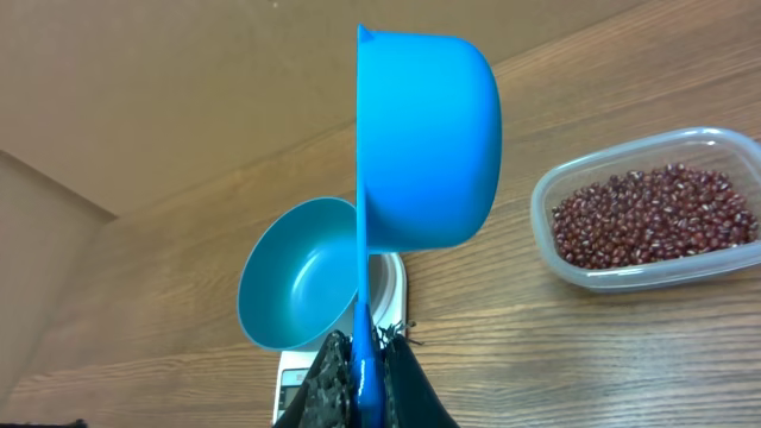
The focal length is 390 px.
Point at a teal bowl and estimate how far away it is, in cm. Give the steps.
Position in the image: (297, 287)
Edge pixels: (297, 206), (297, 348)
Apparent span = 348 - 206 = 142 px
Physical span ≈ 15.6 cm
Distance = focal length · physical span / apparent span = 390 · 15.6 / 142 = 42.8 cm
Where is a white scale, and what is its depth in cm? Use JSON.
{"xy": [387, 266], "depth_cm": 41.7}
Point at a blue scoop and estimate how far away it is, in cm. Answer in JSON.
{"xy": [429, 118], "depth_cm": 10.3}
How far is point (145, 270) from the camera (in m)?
0.756
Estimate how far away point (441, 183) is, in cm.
10.5
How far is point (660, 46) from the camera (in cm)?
44.7
